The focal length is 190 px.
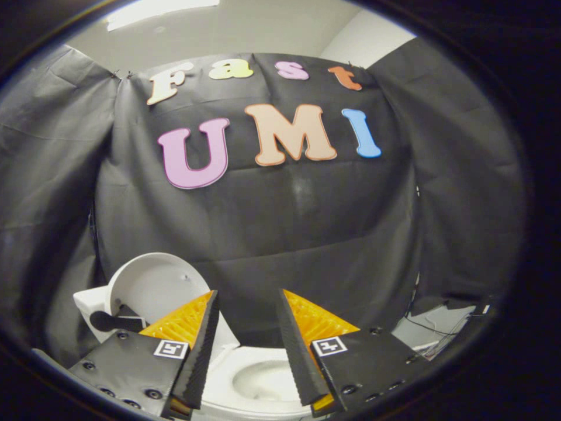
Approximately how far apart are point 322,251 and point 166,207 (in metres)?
0.622

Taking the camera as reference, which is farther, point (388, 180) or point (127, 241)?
point (388, 180)

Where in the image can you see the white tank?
(89, 310)

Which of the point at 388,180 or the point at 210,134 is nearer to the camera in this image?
the point at 210,134

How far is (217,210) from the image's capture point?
2.147ft

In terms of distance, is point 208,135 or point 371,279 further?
point 371,279

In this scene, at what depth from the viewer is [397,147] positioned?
0.825 meters

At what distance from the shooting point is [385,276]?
74.2 cm

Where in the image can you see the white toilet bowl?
(260, 379)

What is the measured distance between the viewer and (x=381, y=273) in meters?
0.743

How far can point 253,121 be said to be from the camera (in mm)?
664

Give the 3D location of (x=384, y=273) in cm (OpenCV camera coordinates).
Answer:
(48.9, 31.7, 74.4)

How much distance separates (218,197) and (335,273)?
0.561 metres

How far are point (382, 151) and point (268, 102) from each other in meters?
0.580

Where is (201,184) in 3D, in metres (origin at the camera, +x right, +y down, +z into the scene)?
(-0.281, -0.111, 0.646)

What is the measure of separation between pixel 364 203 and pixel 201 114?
79.1 centimetres

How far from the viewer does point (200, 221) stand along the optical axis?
2.106 feet

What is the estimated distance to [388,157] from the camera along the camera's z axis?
0.801 meters

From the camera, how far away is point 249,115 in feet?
2.176
